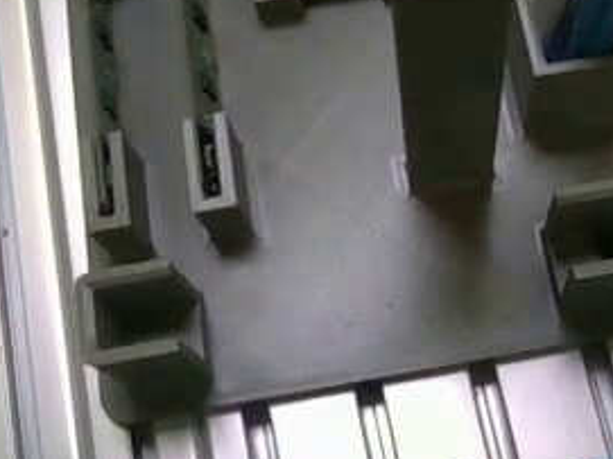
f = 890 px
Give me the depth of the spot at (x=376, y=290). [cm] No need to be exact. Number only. 31
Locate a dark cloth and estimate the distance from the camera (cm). Not in the image.
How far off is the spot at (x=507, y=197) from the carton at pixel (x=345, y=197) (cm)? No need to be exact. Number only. Not in frame.
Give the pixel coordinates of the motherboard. Not in frame.
